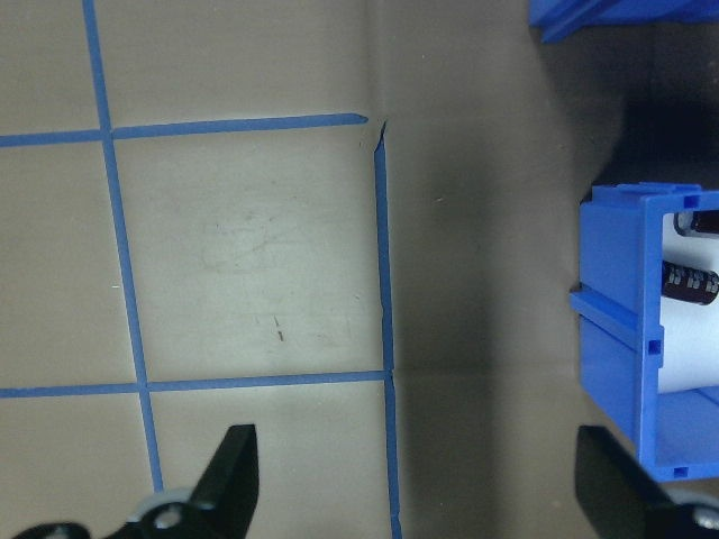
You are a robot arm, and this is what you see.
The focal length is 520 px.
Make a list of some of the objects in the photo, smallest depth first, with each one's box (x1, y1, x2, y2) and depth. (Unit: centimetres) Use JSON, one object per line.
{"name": "blue plastic bin", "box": [571, 183, 719, 481], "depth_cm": 42.3}
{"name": "black cylindrical capacitor", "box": [662, 261, 719, 305], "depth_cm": 44.7}

